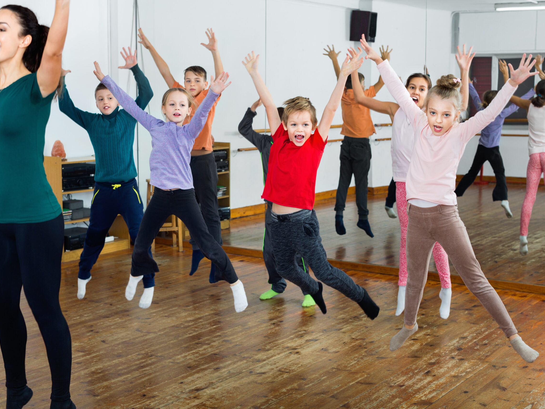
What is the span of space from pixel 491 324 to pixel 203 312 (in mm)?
1955

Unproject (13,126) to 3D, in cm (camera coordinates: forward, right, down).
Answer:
(218, -95, -28)

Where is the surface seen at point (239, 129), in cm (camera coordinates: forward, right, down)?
(418, -23, -52)

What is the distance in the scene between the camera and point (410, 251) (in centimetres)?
309

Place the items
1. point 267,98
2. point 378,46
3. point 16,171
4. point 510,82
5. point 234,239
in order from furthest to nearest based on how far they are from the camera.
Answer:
1. point 234,239
2. point 378,46
3. point 267,98
4. point 510,82
5. point 16,171

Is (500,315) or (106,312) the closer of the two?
(500,315)

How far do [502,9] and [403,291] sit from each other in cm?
229

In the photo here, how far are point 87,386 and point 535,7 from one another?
401cm

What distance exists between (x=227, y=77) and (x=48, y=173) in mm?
2671

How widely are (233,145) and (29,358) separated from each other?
12.2 ft

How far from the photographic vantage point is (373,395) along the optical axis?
2872 millimetres

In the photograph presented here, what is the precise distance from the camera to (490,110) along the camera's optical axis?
2.78m

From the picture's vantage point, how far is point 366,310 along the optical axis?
11.6 feet

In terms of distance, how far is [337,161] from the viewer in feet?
17.9

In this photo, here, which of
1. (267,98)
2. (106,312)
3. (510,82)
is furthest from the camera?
(106,312)

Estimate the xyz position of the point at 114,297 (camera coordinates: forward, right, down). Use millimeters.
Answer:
(4628, -1223, 720)

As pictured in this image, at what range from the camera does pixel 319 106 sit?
18.5ft

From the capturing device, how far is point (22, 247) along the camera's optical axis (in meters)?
2.22

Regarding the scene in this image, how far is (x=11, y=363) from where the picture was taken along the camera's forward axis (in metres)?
2.41

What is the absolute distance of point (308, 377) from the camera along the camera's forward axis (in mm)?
3101

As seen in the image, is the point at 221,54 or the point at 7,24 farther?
the point at 221,54

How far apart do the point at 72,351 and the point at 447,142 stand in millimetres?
2410

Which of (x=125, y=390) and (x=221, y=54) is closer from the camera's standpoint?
(x=125, y=390)
